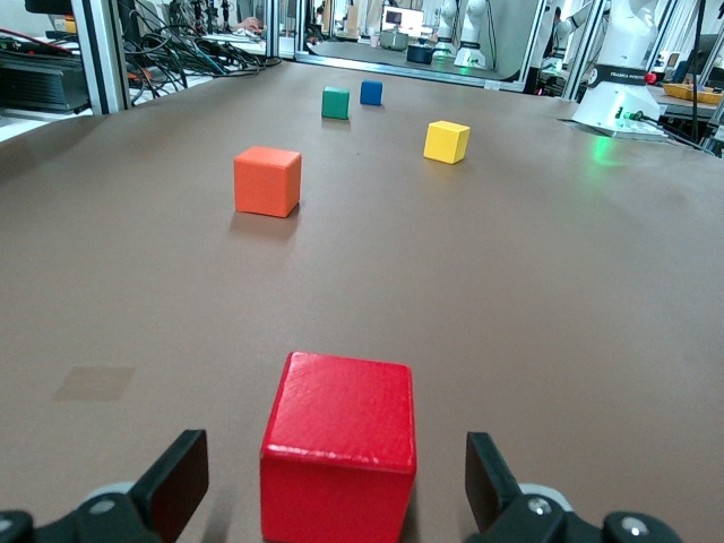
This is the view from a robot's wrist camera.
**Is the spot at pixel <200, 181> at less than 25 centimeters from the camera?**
Nope

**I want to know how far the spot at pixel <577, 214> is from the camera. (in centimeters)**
52 centimeters

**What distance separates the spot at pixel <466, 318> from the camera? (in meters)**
0.30 meters

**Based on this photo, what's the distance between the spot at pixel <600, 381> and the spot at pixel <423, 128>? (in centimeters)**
70 centimeters

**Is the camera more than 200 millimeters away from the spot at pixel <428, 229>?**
Yep

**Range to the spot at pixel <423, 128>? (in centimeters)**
86 centimeters

